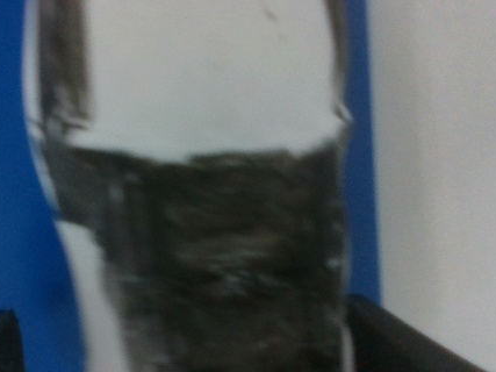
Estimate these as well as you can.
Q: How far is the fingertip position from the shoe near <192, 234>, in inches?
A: 1.6 in.
